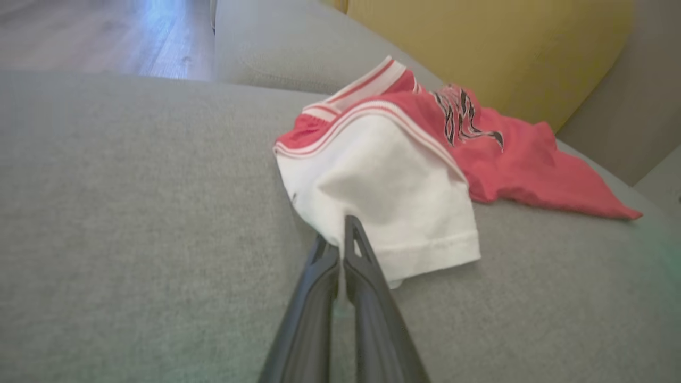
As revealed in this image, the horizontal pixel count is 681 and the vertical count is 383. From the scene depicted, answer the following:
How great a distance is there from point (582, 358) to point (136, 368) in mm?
199

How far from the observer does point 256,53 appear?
457 millimetres

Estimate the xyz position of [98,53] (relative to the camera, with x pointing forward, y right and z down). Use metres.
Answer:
(1.018, -1.007, -0.624)

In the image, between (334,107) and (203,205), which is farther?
(334,107)

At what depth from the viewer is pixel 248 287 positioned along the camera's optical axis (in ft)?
0.35

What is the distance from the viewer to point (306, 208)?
112mm

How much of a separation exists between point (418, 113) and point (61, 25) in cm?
185.7

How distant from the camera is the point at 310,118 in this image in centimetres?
20.9

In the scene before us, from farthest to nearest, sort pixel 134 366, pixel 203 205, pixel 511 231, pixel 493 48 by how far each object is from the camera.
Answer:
pixel 493 48 > pixel 511 231 > pixel 203 205 > pixel 134 366

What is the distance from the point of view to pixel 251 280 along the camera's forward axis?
109 millimetres

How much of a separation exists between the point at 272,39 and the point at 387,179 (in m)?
0.50

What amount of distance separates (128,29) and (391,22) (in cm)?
135.8

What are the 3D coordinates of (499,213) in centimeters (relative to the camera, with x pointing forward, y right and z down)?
(19.4, 11.9, 0.7)

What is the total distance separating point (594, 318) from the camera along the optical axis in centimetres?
15.0

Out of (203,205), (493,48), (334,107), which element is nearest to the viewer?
(203,205)

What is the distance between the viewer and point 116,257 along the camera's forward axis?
0.10m

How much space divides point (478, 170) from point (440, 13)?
79.7 centimetres

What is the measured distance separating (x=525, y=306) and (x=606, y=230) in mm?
179

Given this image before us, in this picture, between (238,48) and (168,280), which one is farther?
(238,48)

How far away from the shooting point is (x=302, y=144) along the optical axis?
16.7cm

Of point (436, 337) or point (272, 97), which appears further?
point (272, 97)

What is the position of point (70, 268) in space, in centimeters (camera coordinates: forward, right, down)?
(9.3, -10.2, 2.4)

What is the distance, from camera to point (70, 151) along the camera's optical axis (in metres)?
0.13
